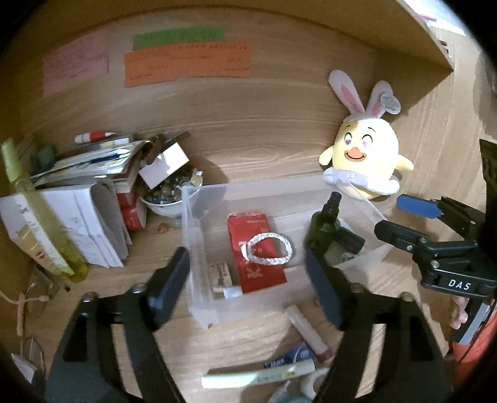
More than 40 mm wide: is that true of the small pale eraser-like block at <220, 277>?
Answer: Nope
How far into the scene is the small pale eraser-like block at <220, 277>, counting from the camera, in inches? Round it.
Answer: Close to 8 in.
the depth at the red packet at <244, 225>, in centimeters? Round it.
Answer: Close to 26 cm.
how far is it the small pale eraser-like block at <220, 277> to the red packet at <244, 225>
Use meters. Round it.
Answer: Best guess: 0.08 m.
